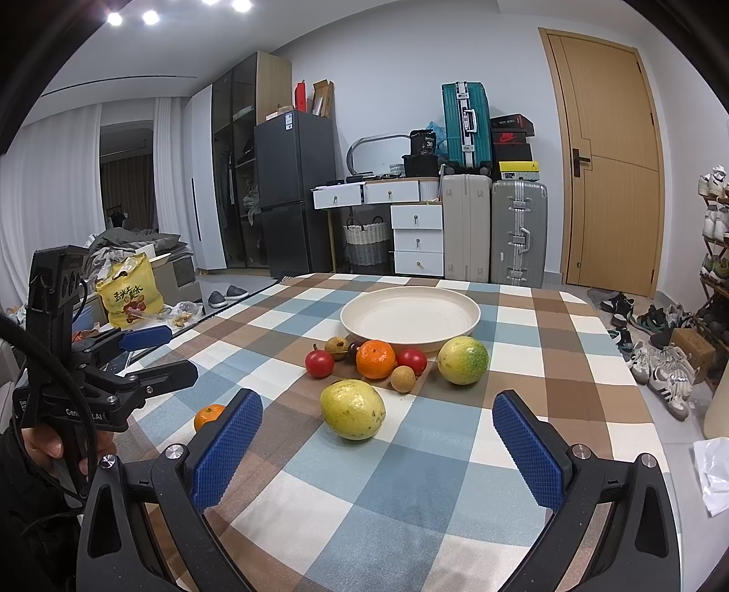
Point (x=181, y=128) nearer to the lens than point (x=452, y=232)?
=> No
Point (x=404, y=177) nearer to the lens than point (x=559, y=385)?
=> No
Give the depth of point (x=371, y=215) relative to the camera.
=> 2.27 m
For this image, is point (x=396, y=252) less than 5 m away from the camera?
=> Yes
